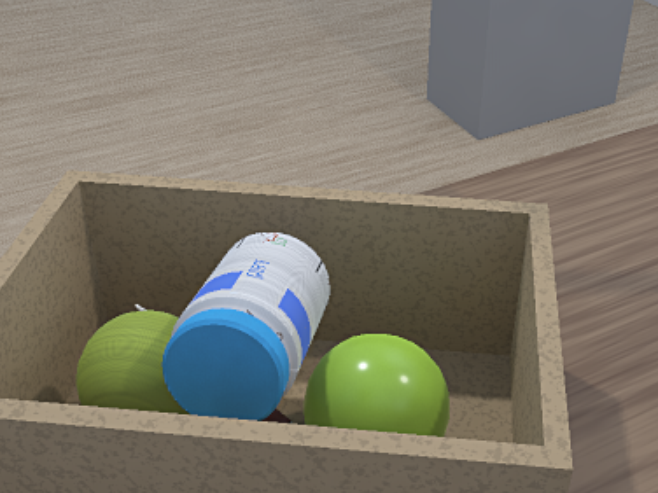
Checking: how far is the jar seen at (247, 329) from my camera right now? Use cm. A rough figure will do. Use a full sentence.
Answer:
Along the camera's viewing axis, the jar seen at (247, 329) is 43 cm out.
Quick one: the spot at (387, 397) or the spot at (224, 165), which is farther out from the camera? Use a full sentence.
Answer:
Between the spot at (224, 165) and the spot at (387, 397), the greater distance from the camera belongs to the spot at (224, 165).
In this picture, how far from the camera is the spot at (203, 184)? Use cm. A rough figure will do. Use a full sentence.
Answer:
The spot at (203, 184) appears at a camera distance of 55 cm.
